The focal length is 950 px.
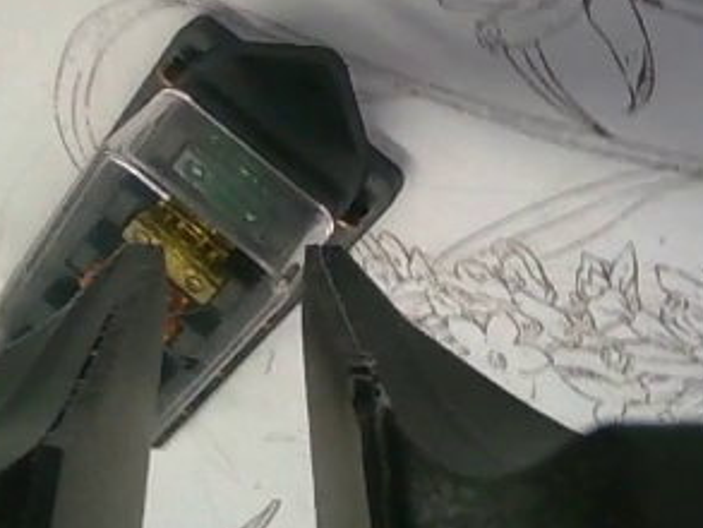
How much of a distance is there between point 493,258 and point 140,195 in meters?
0.070

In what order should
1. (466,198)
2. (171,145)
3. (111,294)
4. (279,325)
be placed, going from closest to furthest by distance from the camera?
(111,294) → (171,145) → (466,198) → (279,325)

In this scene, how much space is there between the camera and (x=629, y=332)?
7.51 inches

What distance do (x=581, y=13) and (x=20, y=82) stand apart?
116 mm

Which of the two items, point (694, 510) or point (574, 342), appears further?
point (574, 342)

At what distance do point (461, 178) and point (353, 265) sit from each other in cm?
5.8

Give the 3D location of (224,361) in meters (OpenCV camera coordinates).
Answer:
(-0.027, 0.020, 0.199)

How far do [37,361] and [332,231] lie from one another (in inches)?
3.61

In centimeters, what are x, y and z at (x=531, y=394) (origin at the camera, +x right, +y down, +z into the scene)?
(3.6, 2.6, 20.3)

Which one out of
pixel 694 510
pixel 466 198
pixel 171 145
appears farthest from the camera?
pixel 466 198

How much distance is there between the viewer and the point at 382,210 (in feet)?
0.607

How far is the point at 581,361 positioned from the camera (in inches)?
7.74

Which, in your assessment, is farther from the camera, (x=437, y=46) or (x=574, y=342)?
(x=574, y=342)

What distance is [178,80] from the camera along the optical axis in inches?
6.63

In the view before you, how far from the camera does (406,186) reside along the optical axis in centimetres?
18.7

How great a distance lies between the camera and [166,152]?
16.5cm

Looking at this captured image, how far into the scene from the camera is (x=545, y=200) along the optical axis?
182 millimetres

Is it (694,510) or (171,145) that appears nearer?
(694,510)

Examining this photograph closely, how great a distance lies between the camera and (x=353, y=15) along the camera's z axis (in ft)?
0.565

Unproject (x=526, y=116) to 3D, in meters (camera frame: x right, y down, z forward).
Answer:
(0.032, -0.027, 0.174)

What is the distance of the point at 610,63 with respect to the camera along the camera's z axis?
16.6cm

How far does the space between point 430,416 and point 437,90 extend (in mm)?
103
